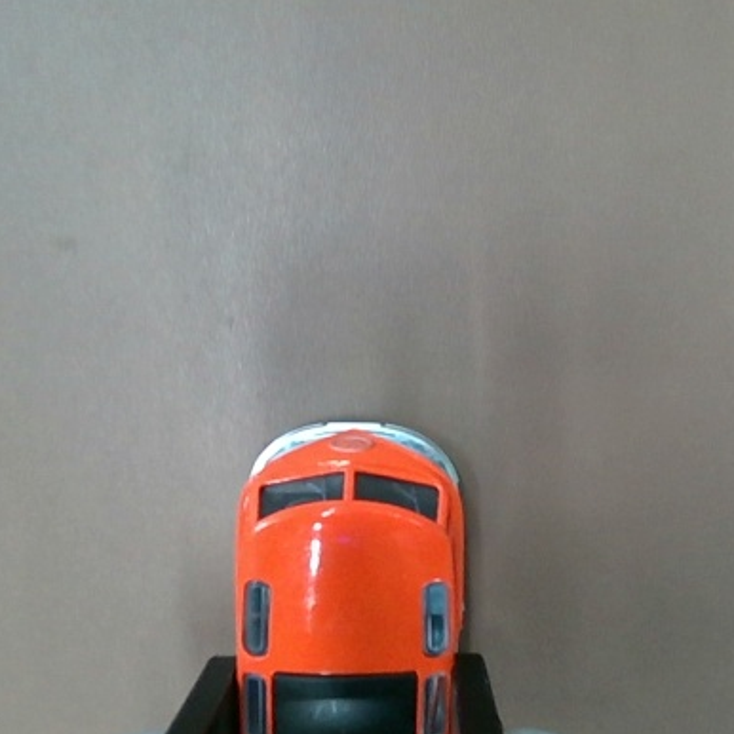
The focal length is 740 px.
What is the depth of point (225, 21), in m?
0.167
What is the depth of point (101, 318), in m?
0.175
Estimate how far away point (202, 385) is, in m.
0.177
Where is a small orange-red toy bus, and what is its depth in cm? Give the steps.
Location: (352, 512)
Edges: (238, 642), (457, 642)
Apparent span = 457 - 238 = 219 px
Actual span ≈ 4.3 cm
Depth = focal length · actual span / apparent span = 740 · 4.3 / 219 = 14.5 cm
